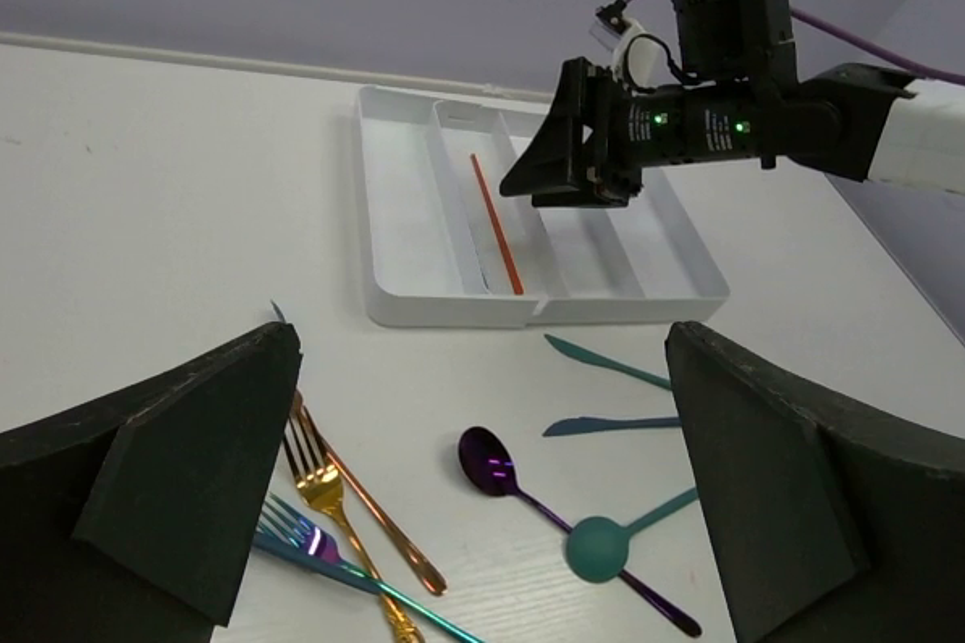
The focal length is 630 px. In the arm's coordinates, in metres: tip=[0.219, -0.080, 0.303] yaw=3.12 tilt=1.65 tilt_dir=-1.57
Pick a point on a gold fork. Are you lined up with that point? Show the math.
Gold fork: pixel (316, 474)
Where the gripper would land if lowered vertically: (333, 638)
Error right in the image ≈ -0.028 m
Error up in the image ≈ 0.091 m
Image right, in the arm's axes = (cos(yaw), sin(yaw)) = (cos(3.12), sin(3.12)) = (-1.000, 0.022)
Image up, in the arm's axes = (-sin(yaw), cos(yaw)) = (-0.022, -1.000)
Move = error right · image right + error up · image up = -0.028 · (-1.000, 0.022) + 0.091 · (-0.022, -1.000) = (0.026, -0.092) m
Target = tip + move = (0.219, -0.080) + (0.026, -0.092) = (0.245, -0.172) m
Length of the move = √(0.026² + (-0.092)²) = 0.096 m
Lined up (within 0.02 m)? 0.096 ≥ 0.02, so no
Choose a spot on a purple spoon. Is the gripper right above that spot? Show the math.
Purple spoon: pixel (485, 458)
Where the gripper would land if lowered vertically: (333, 638)
Error right in the image ≈ 0.082 m
Error up in the image ≈ 0.112 m
Image right, in the arm's axes = (cos(yaw), sin(yaw)) = (cos(3.12), sin(3.12)) = (-1.000, 0.022)
Image up, in the arm's axes = (-sin(yaw), cos(yaw)) = (-0.022, -1.000)
Move = error right · image right + error up · image up = 0.082 · (-1.000, 0.022) + 0.112 · (-0.022, -1.000) = (-0.084, -0.110) m
Target = tip + move = (0.219, -0.080) + (-0.084, -0.110) = (0.135, -0.190) m
Length of the move = √((-0.084)² + (-0.110)²) = 0.138 m
Lined up (within 0.02 m)? 0.138 ≥ 0.02, so no
